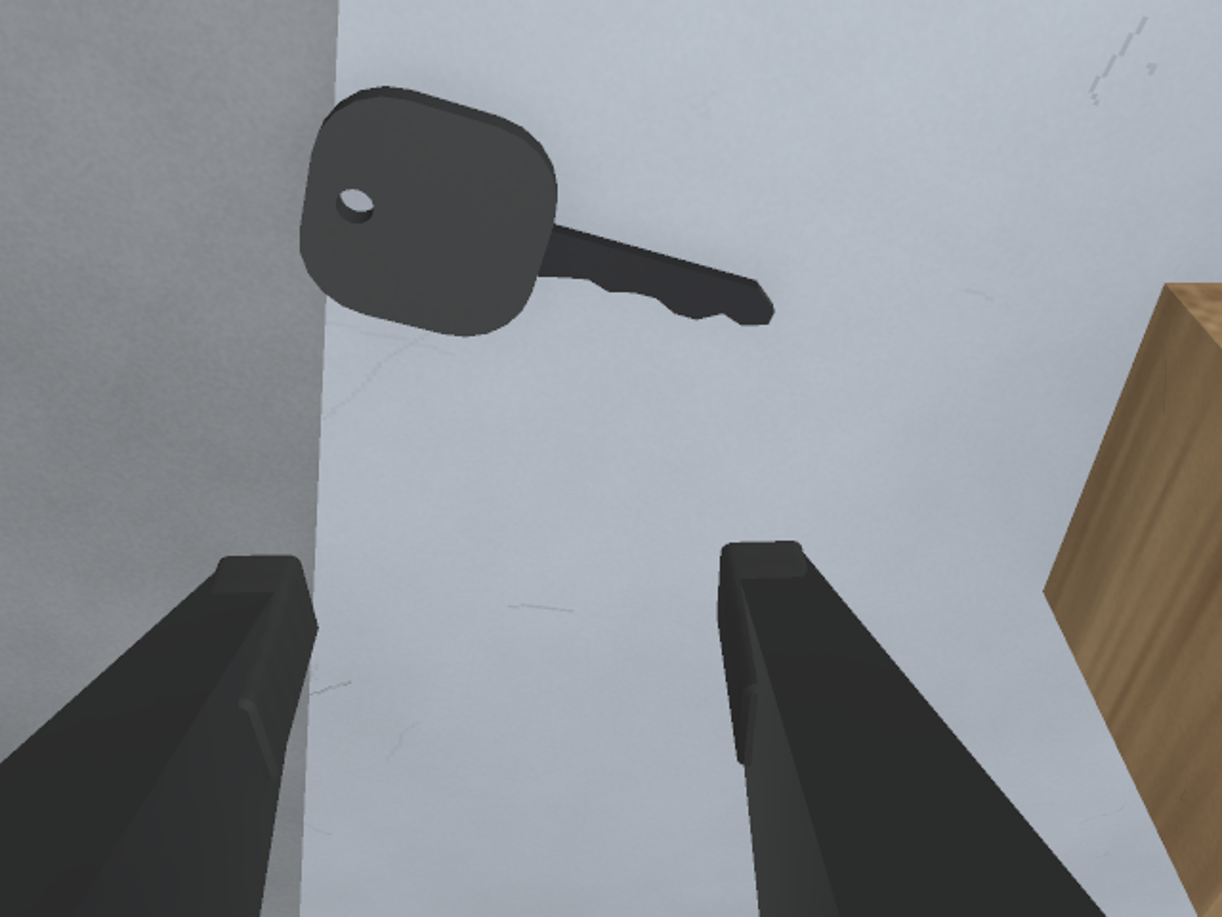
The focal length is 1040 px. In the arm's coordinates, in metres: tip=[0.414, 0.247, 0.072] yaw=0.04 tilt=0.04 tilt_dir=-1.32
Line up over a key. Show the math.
Key: pixel (468, 224)
Spot straight below the gripper: (528, 325)
Error right in the image ≈ -0.005 m
Error up in the image ≈ 0.015 m
Image right, in the arm's axes = (cos(yaw), sin(yaw)) = (cos(0.04), sin(0.04)) = (0.999, 0.040)
Image up, in the arm's axes = (-sin(yaw), cos(yaw)) = (-0.040, 0.999)
Move = error right × image right + error up × image up = -0.005 × (0.999, 0.040) + 0.015 × (-0.040, 0.999) = (-0.006, 0.015) m
Goal = tip + move = (0.414, 0.247) + (-0.006, 0.015) = (0.408, 0.262) m
Length of the move = √((-0.006)² + 0.015²) = 0.016 m
Lined up before the move (within 0.02 m)? 0.016 < 0.02, so yes
